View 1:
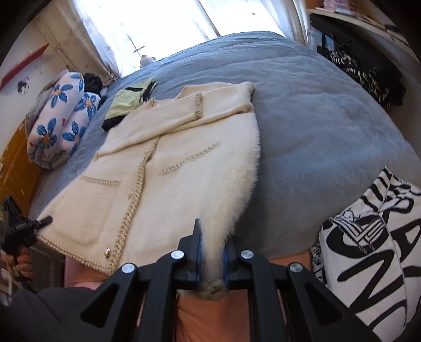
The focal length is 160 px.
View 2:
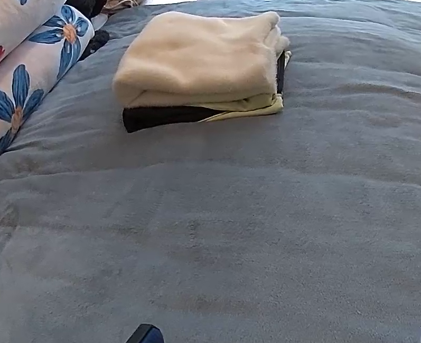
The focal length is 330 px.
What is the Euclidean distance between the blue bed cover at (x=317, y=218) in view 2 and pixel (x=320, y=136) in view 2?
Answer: The real-world distance between the blue bed cover at (x=317, y=218) in view 2 and pixel (x=320, y=136) in view 2 is approximately 0.155m.
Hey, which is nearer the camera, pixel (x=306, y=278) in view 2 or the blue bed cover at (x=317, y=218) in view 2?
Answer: Looking at pixel (x=306, y=278) in view 2 and the blue bed cover at (x=317, y=218) in view 2, what sits nearer the lens is pixel (x=306, y=278) in view 2.
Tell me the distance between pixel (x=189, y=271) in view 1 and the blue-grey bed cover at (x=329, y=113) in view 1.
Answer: From pixel (x=189, y=271) in view 1 to the blue-grey bed cover at (x=329, y=113) in view 1 it is 0.429m.
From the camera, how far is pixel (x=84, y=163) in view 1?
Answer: From where the picture was taken, pixel (x=84, y=163) in view 1 is about 0.562m away.
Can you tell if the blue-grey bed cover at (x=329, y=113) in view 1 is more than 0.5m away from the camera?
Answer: No
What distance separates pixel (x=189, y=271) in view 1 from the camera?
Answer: The image puts pixel (x=189, y=271) in view 1 at a depth of 0.069m.
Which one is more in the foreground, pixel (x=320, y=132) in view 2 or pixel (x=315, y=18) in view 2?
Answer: Pixel (x=320, y=132) in view 2 and pixel (x=315, y=18) in view 2 differ in depth, and the closer of them is pixel (x=320, y=132) in view 2.
